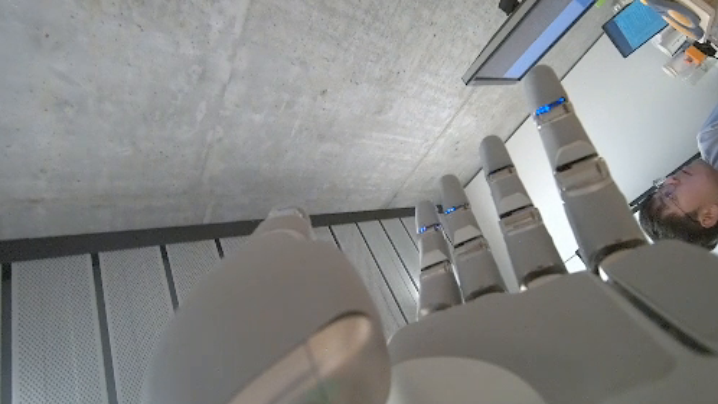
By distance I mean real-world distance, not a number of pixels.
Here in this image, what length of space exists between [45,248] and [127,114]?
55.2 cm

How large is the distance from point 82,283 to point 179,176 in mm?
434

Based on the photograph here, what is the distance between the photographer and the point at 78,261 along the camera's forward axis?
122.5 centimetres

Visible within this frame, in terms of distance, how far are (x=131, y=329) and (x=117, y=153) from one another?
0.53m

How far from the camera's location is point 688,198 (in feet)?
3.01

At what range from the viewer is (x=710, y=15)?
405 mm

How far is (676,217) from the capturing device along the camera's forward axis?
3.070 ft

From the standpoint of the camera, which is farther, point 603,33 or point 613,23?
point 603,33

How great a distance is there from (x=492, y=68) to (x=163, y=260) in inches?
52.81

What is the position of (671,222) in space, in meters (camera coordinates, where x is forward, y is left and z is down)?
(0.948, -1.054, 0.064)

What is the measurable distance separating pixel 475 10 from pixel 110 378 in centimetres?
175.4

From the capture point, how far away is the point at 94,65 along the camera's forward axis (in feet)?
2.99

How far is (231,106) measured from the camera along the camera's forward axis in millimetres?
1155

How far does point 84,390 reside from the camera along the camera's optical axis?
1.02m

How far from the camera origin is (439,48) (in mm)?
1368

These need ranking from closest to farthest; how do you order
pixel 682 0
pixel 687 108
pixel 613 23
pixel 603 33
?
pixel 682 0 < pixel 613 23 < pixel 687 108 < pixel 603 33

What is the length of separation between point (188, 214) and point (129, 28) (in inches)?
28.43

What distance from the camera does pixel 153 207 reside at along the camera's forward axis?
1329mm

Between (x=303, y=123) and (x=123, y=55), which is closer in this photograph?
(x=123, y=55)

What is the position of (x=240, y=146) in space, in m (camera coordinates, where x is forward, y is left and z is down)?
(1.292, 0.439, -0.190)

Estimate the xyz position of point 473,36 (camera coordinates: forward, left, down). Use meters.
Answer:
(1.402, -0.521, -0.678)

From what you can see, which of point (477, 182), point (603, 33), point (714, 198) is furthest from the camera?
point (477, 182)
